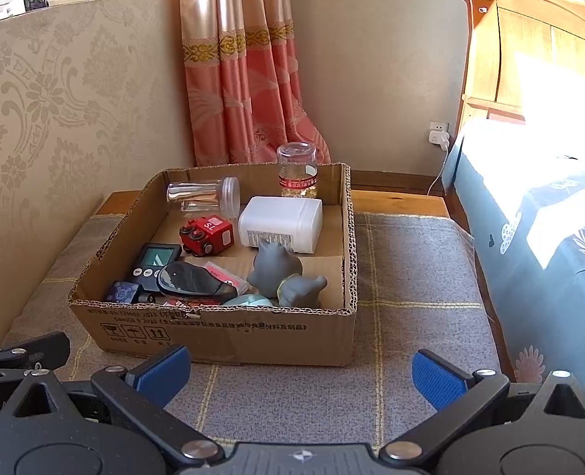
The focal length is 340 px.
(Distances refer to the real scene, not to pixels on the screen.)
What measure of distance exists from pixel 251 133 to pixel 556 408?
972mm

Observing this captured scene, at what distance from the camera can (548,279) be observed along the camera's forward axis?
600 millimetres

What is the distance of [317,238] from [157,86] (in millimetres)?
596

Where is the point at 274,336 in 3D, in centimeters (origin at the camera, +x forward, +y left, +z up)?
(25.8, 1.4, -7.6)

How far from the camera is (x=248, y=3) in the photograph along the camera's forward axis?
2.592 feet

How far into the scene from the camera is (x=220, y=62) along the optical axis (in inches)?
31.23

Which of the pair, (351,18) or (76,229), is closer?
(76,229)

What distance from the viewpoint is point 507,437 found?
0.050 meters

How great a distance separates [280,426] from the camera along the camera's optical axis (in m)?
0.247

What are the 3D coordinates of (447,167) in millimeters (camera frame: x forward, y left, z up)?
(1256, -611, 289)

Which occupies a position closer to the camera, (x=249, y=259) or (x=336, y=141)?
(x=249, y=259)

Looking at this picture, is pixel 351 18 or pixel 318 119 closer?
pixel 351 18

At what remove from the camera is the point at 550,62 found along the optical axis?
0.940m

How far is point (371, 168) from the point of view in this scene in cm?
153.0

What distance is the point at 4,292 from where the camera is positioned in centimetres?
32.8

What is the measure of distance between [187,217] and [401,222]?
28.9 cm

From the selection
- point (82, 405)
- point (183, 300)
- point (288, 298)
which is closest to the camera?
point (82, 405)

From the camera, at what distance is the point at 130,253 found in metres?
0.368

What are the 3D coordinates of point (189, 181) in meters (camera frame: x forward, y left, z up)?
(0.430, 0.132, 0.073)

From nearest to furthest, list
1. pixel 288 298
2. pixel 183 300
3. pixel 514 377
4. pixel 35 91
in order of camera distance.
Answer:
pixel 288 298
pixel 183 300
pixel 35 91
pixel 514 377

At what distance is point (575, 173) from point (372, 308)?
0.986m

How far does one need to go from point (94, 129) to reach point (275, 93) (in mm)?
636

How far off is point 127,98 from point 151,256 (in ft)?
1.383
